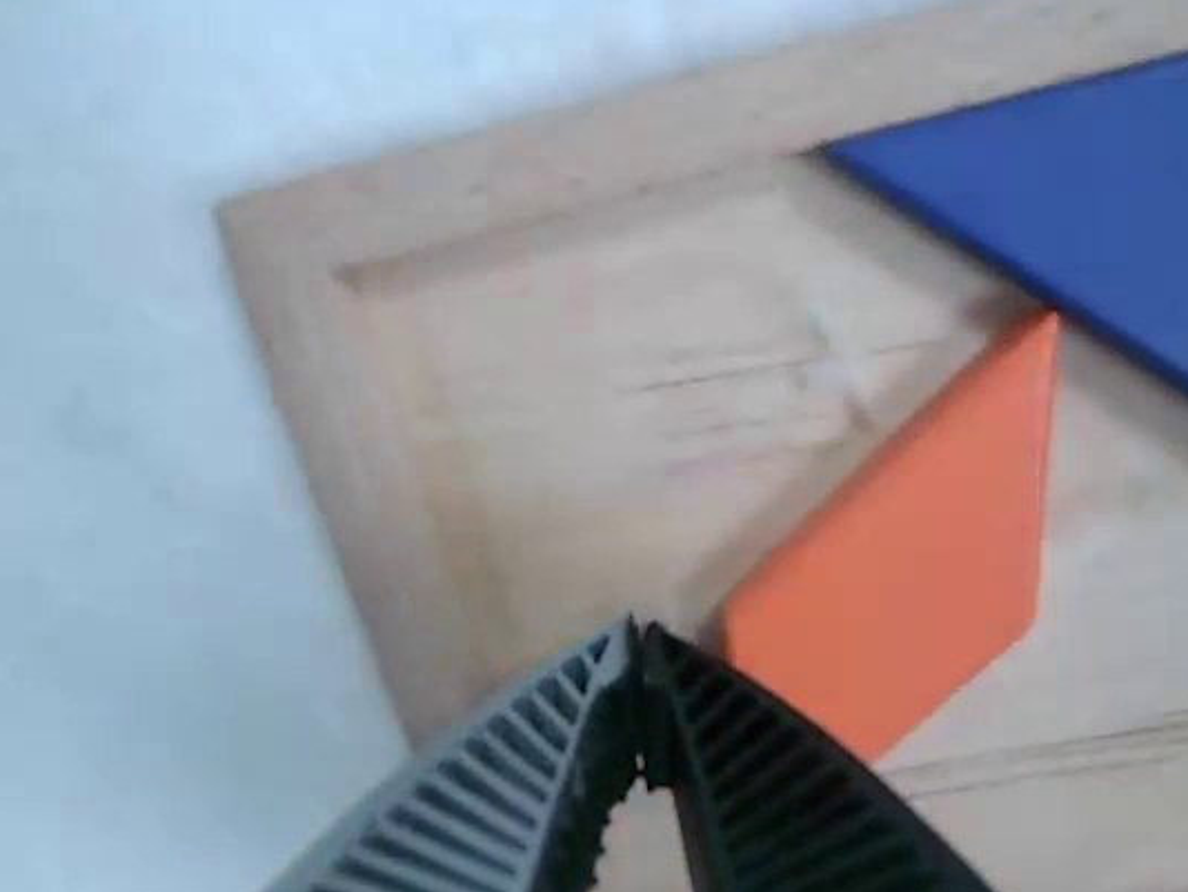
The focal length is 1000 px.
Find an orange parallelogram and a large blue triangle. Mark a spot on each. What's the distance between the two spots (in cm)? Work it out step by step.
Orange parallelogram: at (902, 568), depth ≈ 11.6 cm
Large blue triangle: at (1169, 234), depth ≈ 10.3 cm
Gap across the image ≈ 4.3 cm
Depth gap = 11.6 − 10.3 = 1.3 cm
Distance = √(gap across the image² + depth gap²) = √(4.3² + 1.3²) = 4.5 cm
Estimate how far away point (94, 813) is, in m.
0.13
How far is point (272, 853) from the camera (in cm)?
13.3
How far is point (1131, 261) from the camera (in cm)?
10.4
